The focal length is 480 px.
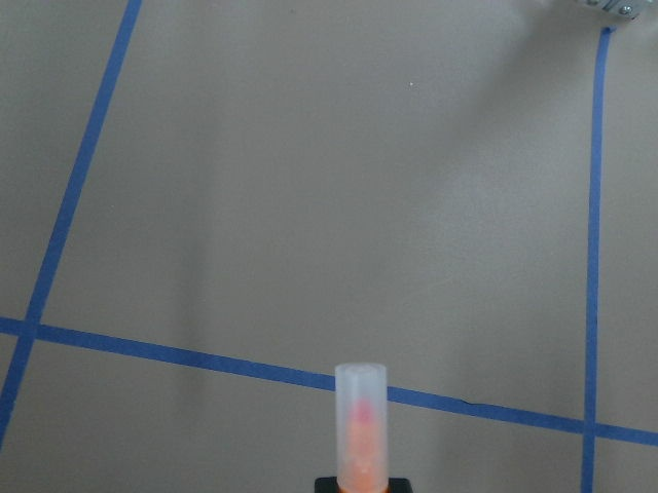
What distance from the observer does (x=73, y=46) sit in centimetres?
35.7

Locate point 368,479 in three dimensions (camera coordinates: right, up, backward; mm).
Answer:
(11, -67, -138)

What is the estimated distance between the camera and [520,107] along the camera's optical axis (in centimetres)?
40.8

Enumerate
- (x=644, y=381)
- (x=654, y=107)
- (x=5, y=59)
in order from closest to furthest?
(x=5, y=59)
(x=644, y=381)
(x=654, y=107)

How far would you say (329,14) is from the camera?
398mm

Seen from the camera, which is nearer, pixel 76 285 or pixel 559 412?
pixel 76 285

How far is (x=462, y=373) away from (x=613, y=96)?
0.287 m

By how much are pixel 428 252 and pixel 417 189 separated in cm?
5.1

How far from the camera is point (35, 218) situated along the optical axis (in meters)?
0.328

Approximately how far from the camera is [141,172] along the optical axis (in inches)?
13.63

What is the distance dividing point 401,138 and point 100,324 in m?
0.262

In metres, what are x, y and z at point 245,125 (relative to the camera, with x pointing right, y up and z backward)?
(-0.064, 0.094, -0.366)

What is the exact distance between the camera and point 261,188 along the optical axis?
1.174ft

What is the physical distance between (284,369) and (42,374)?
15.7cm

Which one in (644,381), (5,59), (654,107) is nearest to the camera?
(5,59)

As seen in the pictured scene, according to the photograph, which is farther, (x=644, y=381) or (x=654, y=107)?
(x=654, y=107)

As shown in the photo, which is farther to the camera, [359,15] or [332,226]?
[359,15]

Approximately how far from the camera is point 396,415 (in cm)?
33.9

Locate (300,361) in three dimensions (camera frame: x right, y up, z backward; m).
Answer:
(-0.020, -0.079, -0.336)

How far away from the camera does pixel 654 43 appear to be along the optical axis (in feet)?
1.463

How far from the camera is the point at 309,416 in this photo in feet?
1.081

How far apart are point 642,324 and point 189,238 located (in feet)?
1.187

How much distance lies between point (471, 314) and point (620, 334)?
0.126 m
